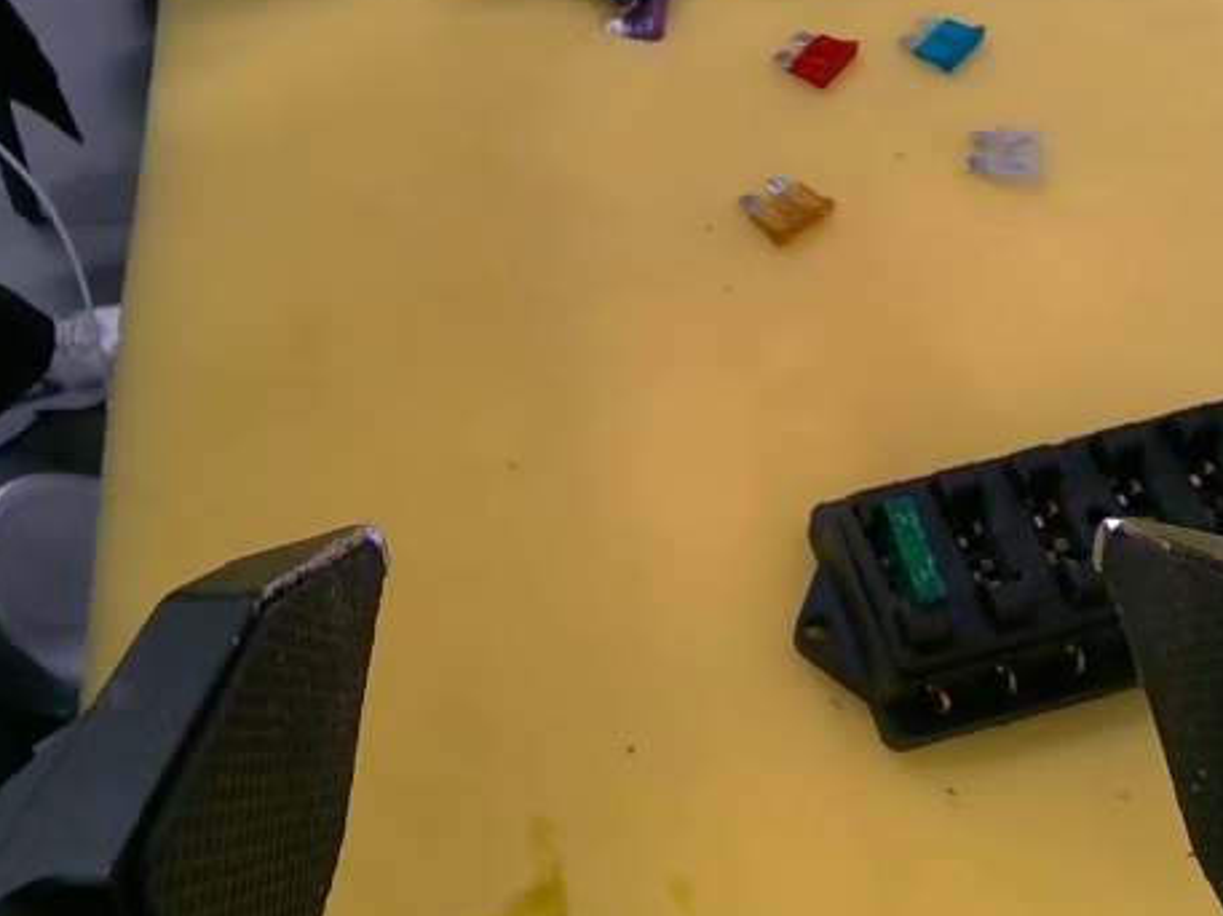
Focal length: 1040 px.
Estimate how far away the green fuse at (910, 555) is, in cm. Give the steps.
Real span ≈ 2.0 cm
Endpoints: (891, 499), (927, 603)
Span in the image = √((927 - 891)² + (603 - 499)²) = 110 px
Depth = focal length × real span / span in the image = 1040 × 2.0 / 110 = 18.9 cm
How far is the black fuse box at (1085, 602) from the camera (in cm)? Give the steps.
Real span ≈ 4.6 cm
Endpoints: (1042, 445), (1110, 690)
Span in the image = √((1110 - 1042)² + (690 - 445)²) = 254 px
Depth = focal length × real span / span in the image = 1040 × 4.6 / 254 = 18.8 cm
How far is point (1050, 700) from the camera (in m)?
0.185
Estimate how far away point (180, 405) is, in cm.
24.3
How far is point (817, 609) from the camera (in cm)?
19.9
